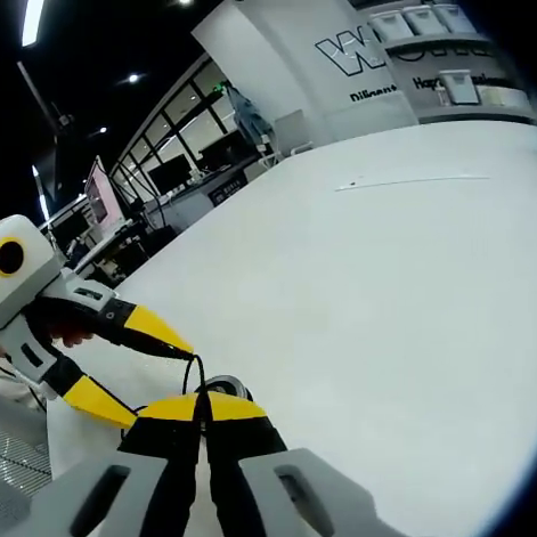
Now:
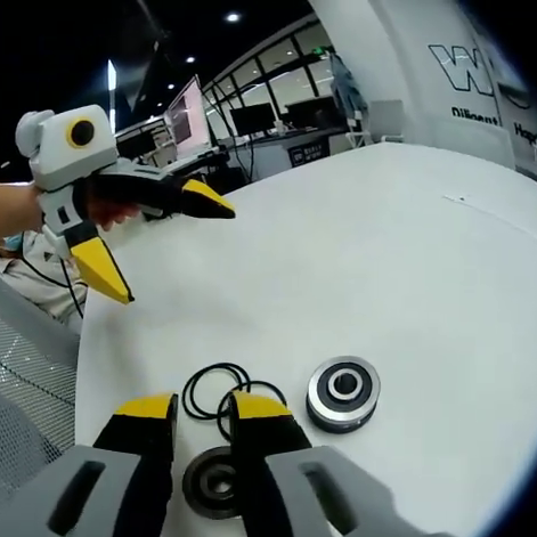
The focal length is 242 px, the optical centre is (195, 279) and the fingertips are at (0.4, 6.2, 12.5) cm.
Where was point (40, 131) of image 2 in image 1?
out of view
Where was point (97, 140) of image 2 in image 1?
[28, 262]
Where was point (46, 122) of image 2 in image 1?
out of view
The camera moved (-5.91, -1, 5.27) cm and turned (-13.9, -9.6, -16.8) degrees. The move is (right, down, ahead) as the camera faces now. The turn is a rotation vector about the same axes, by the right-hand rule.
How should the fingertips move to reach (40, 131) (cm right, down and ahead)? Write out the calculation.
Match in image 1: out of view, so can't triangulate
Depth ≈ 14.5 cm
Right of the camera ≈ -13.2 cm
Down from the camera ≈ -12.6 cm
From the fingertips = (right, down, depth) − fingertips = (-13.2, -12.6, 14.5) − (0.4, 6.2, 12.5) = (-13.6, -18.8, 2.0) cm
Between the fingers? no
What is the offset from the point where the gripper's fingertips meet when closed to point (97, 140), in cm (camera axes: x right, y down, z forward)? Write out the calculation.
Match in image 1: (28, 262)
Lens distortion: too large to triangulate
Depth ≈ 17.2 cm
Right of the camera ≈ -8.5 cm
Down from the camera ≈ -12.1 cm
From the fingertips = (right, down, depth) − fingertips = (-8.5, -12.1, 17.2) − (0.4, 6.2, 12.5) = (-8.9, -18.3, 4.7) cm
Between the fingers? no
